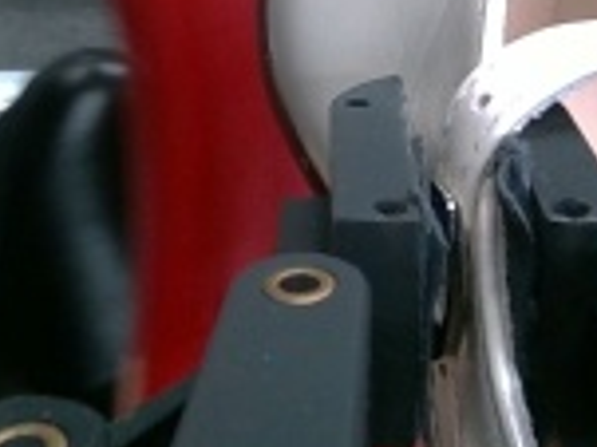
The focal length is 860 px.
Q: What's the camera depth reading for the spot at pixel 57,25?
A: 1.545 meters
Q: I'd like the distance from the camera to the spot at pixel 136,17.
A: 0.193 meters
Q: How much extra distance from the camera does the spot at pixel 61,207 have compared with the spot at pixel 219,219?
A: 0.127 meters
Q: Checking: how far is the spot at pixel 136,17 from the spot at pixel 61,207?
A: 0.148 meters
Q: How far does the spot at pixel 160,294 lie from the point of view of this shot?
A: 0.196 meters
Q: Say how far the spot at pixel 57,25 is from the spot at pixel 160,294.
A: 1.456 meters
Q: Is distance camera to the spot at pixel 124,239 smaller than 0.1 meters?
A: no
